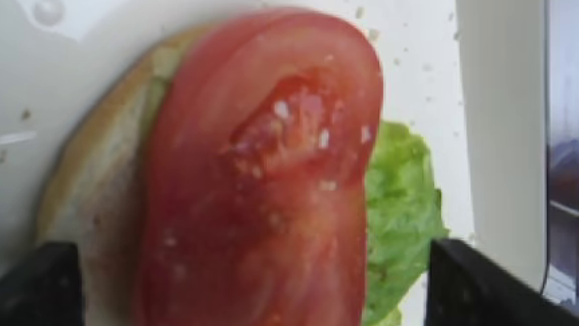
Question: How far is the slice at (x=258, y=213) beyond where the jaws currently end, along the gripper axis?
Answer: 0.021 metres from the fingertips.

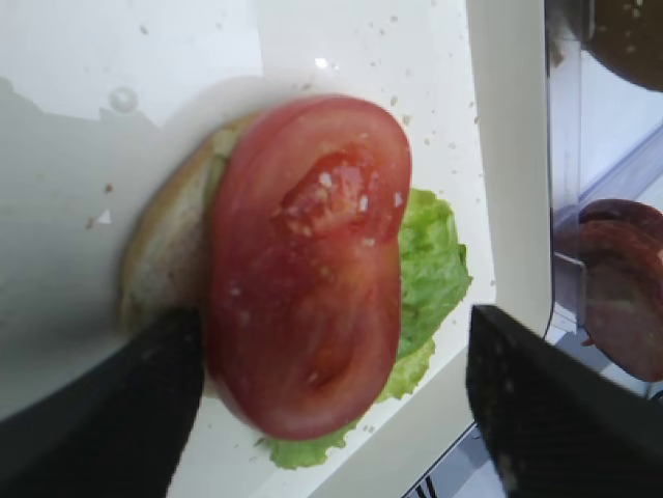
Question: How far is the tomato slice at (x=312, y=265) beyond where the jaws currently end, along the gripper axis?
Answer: 0.016 metres from the fingertips.

